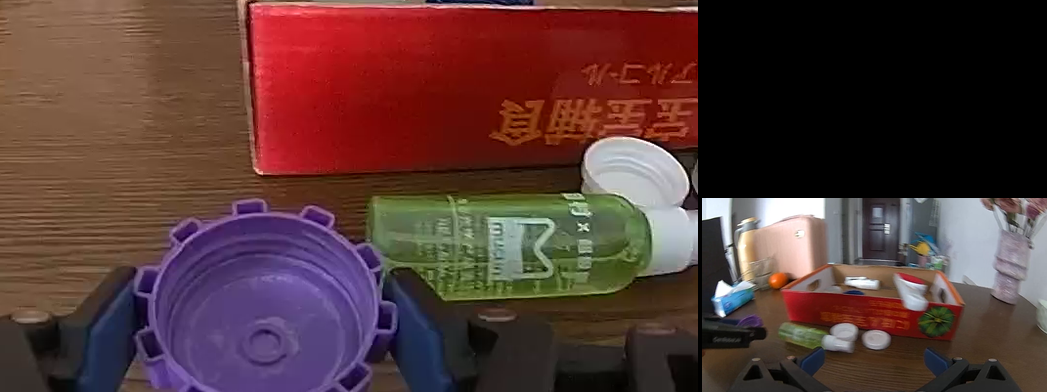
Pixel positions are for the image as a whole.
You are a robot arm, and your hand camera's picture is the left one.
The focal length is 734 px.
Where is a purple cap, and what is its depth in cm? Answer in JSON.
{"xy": [267, 320], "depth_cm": 14.8}
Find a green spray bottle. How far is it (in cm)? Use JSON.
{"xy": [506, 246], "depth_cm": 20.0}
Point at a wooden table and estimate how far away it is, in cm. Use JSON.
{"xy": [37, 80], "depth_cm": 33.5}
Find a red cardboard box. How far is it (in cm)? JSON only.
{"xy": [565, 90], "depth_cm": 24.6}
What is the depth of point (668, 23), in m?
0.229
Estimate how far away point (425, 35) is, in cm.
23.2
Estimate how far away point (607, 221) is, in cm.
20.2
